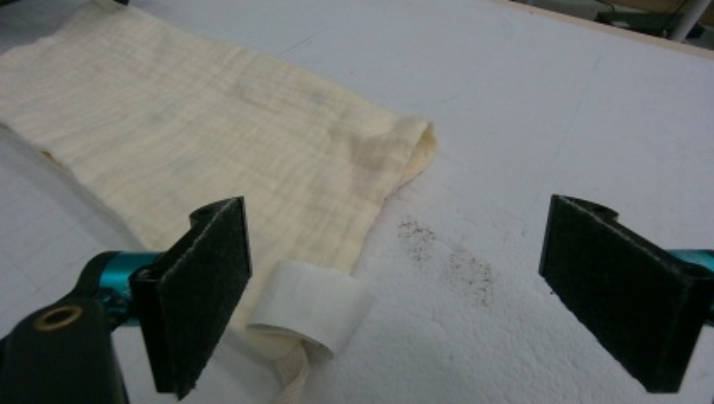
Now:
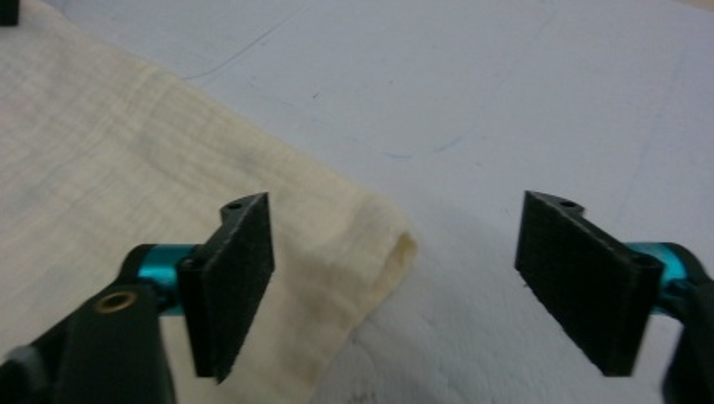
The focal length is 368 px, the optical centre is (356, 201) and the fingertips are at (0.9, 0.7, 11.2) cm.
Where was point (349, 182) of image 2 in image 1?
[388, 110]
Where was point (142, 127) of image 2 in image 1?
[235, 81]
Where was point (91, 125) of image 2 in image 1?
[195, 79]
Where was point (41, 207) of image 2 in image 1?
[166, 124]
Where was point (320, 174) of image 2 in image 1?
[370, 100]
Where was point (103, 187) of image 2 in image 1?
[210, 113]
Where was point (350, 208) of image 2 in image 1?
[391, 122]
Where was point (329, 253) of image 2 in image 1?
[383, 136]
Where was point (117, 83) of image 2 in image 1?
[212, 56]
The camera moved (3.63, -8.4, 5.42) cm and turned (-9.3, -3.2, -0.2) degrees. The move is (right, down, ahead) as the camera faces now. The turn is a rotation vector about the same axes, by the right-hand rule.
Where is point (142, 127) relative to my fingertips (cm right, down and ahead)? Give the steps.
Same point in image 1: (235, 81)
Lens distortion: small
With the camera's turn undone = (235, 81) rotated by (9.3, 3.2, 0.2) degrees = (250, 13)
Disparity in y = 13 - 127 = -114 px
Pixels from centre = 13 - 201 = -188 px
Depth = (focal length × move down - pixels from centre × move ahead) / disparity = (368 × (-8.4) - (-188) × 5.42) / (-114) = (-3091.2 - (-1018.96)) / (-114) = -2072.24 / (-114) = 18.2 cm
Right of the camera = (x - centre x) × depth / focal length = (142 - 356) × 18.2 / 368 = -10.6 cm
Down from the camera = (y - centre y) × depth / focal length = (127 - 201) × 18.2 / 368 = -3.7 cm
From the fingertips = (right, down, depth) - fingertips = (-10.6, -3.7, 18.2) - (0.9, 0.7, 11.2) = (-11.5, -4.4, 7.0) cm
If I closed now, would that point be between the fingertips? no
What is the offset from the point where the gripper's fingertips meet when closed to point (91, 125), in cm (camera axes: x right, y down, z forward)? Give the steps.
Same point in image 1: (195, 79)
Lens distortion: small
With the camera's turn undone = (195, 79) rotated by (9.3, 3.2, 0.2) degrees = (209, 12)
Disparity in x = 209 - 91 = 118 px
Pixels from centre = 209 - 356 = -147 px
Depth = (focal length × move right - pixels from centre × move ahead) / disparity = (368 × 3.63 - (-147) × 5.42) / 118 = (1335.84 - (-796.74)) / 118 = 2132.58 / 118 = 18.1 cm
Right of the camera ≈ -13.2 cm
Down from the camera ≈ -3.8 cm
From the fingertips = (right, down, depth) - fingertips = (-13.2, -3.8, 18.1) - (0.9, 0.7, 11.2) = (-14.1, -4.5, 6.9) cm
If I closed now, would that point be between the fingertips? no
